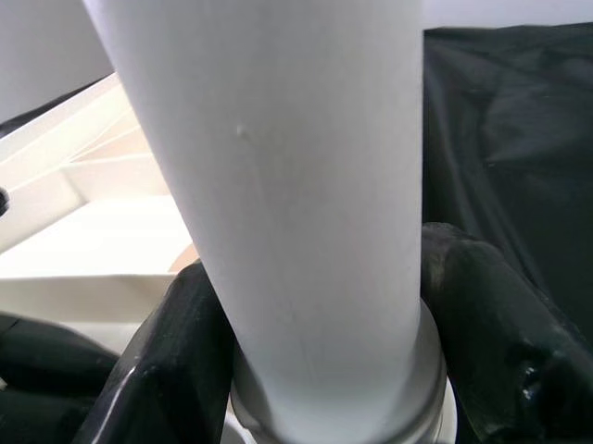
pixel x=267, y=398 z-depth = 2.7 inches
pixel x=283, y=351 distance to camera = 2.4 inches
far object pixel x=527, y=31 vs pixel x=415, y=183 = pixel x=527, y=31
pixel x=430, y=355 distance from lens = 2.6 inches
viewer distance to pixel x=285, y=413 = 2.6 inches
